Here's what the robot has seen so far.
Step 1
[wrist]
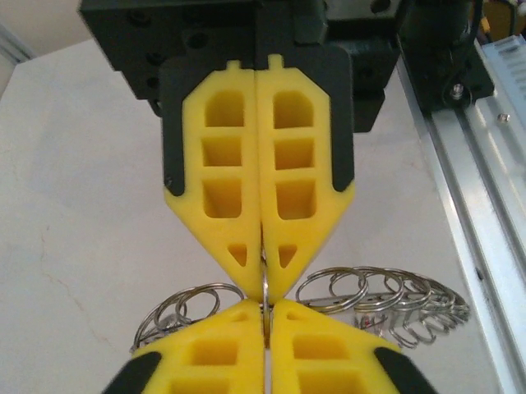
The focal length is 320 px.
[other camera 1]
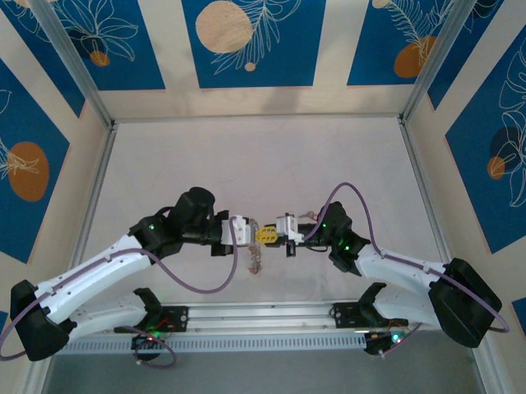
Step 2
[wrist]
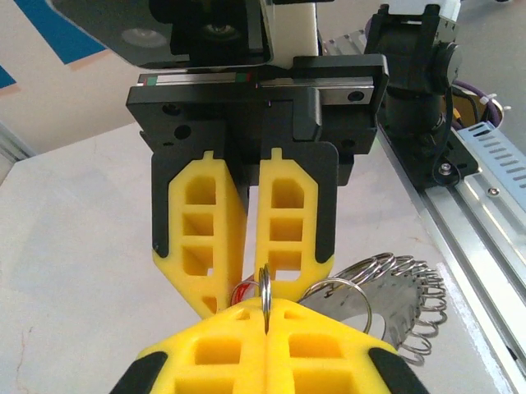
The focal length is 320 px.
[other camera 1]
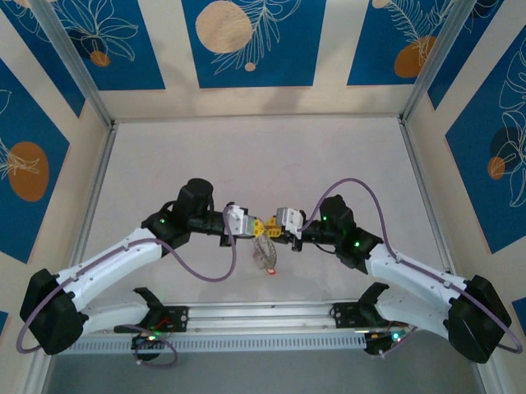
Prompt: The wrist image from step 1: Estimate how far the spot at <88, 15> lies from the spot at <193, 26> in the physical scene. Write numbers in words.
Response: Three centimetres.

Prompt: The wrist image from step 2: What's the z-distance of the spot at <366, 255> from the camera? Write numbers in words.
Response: Thirty-three centimetres.

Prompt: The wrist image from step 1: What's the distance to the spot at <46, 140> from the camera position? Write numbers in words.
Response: Fifty-three centimetres.

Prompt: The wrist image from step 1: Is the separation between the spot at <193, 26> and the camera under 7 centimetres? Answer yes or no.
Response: No.

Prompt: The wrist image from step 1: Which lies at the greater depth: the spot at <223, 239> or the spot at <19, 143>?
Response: The spot at <19, 143>.

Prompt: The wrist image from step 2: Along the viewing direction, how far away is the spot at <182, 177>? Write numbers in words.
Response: Eleven centimetres.

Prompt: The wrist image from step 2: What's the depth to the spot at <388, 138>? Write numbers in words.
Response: Forty-one centimetres.

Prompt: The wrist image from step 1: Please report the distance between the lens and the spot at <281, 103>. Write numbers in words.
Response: Nine centimetres.

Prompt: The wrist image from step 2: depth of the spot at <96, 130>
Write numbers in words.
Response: Seventy-four centimetres.

